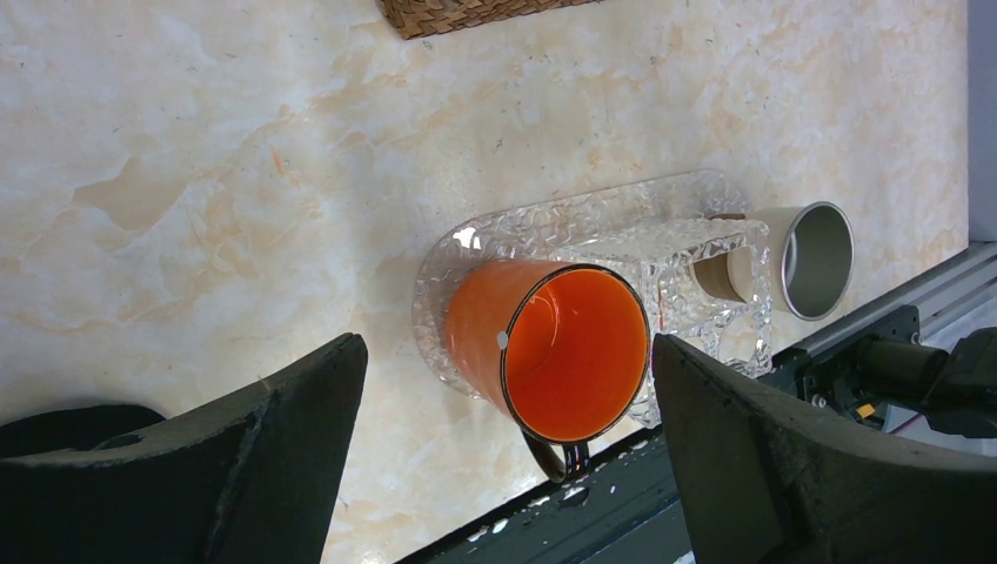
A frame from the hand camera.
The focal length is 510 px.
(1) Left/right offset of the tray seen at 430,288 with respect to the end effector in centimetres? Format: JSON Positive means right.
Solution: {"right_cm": -4.5}
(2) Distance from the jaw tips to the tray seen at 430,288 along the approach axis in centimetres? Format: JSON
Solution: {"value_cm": 11.0}
